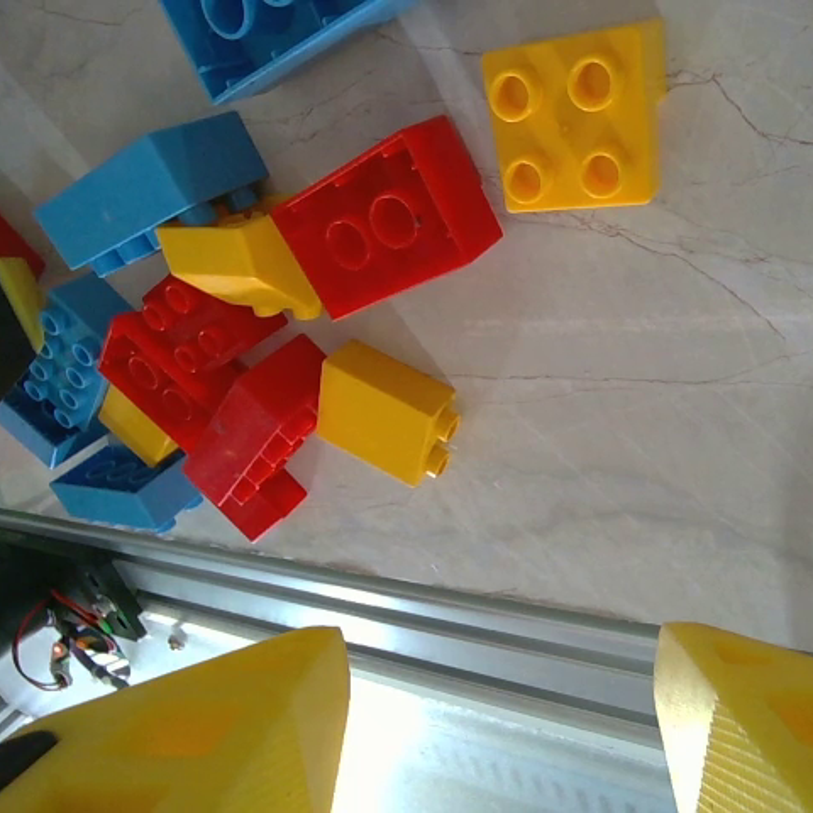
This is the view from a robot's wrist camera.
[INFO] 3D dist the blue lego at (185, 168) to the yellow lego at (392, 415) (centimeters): 8.5
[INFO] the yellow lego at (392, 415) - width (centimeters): 4.1
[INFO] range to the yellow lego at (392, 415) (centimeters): 19.8
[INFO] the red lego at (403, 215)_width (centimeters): 3.1
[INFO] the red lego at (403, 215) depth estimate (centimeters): 15.5
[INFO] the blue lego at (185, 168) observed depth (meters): 0.167
